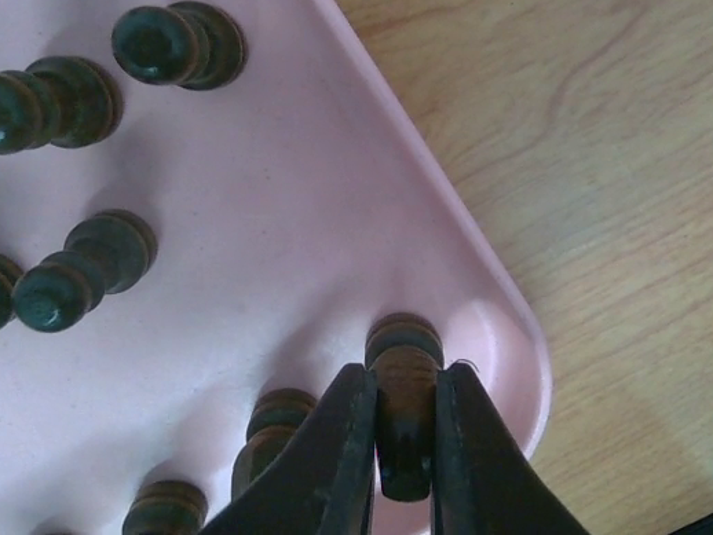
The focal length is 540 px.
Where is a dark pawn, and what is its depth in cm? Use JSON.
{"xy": [108, 253], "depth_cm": 9.3}
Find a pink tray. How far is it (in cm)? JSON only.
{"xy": [303, 211], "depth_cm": 10.8}
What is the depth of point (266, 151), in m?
0.104
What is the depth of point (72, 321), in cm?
8.4
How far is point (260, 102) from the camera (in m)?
0.102
